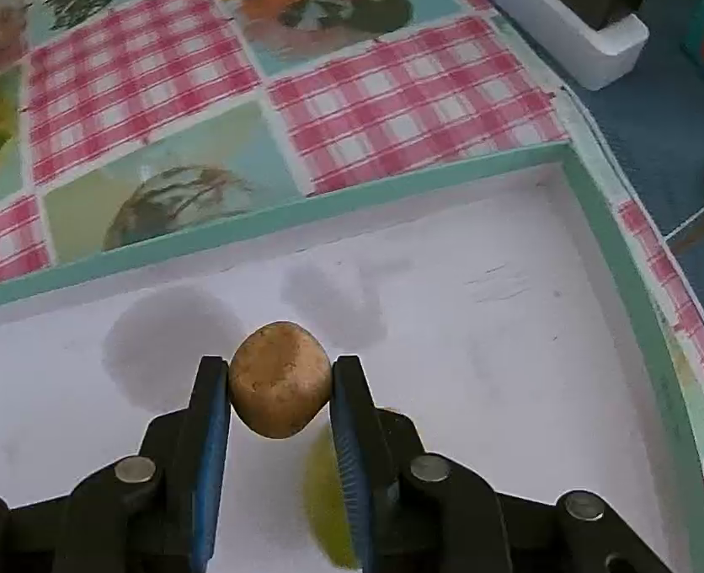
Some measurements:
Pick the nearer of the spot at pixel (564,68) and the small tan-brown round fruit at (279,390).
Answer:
the small tan-brown round fruit at (279,390)
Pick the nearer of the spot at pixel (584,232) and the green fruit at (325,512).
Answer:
the green fruit at (325,512)
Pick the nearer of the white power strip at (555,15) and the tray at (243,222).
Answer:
the tray
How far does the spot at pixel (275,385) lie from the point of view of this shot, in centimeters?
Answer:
10.8 centimeters
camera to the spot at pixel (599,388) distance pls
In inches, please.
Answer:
7.3 inches
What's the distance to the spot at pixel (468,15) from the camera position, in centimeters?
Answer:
24.1 centimeters
